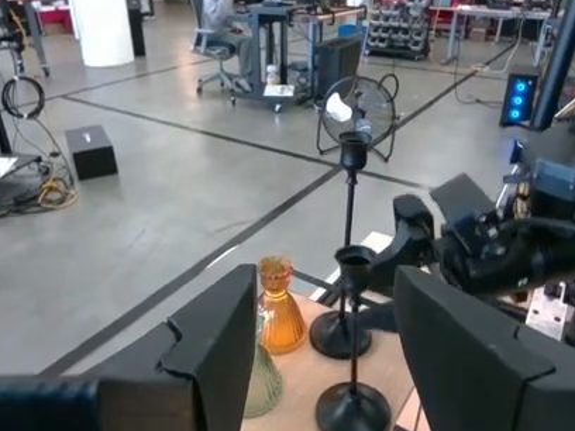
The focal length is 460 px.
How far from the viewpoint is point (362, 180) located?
10.265 feet

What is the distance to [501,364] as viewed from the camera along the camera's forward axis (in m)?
0.063

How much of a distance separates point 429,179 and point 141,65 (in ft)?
13.515

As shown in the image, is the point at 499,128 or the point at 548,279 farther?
the point at 499,128

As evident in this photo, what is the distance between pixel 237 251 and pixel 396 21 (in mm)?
4432

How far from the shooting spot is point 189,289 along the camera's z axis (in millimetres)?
2101

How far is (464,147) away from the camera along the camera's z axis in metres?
3.656

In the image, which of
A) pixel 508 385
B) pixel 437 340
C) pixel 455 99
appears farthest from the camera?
pixel 455 99

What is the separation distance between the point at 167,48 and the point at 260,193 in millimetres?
4200

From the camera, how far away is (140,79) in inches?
205.96

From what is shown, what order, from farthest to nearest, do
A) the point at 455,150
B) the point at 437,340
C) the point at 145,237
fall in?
1. the point at 455,150
2. the point at 145,237
3. the point at 437,340

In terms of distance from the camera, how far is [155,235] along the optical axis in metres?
2.488

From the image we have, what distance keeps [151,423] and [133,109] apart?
468.2cm

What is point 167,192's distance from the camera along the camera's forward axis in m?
2.933

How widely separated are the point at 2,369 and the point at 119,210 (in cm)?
119.4

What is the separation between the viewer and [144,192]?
293.2 cm

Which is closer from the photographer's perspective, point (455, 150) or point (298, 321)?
point (298, 321)

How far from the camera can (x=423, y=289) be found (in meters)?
0.090

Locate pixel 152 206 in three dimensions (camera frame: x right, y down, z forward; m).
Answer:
(-0.818, -0.058, 2.767)

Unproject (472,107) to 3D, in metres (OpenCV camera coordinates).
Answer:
(1.884, -1.099, 4.606)

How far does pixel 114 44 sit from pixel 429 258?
5849 mm

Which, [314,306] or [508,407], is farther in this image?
[314,306]

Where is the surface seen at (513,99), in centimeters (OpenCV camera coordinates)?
(204.9, -105.6, 409.5)
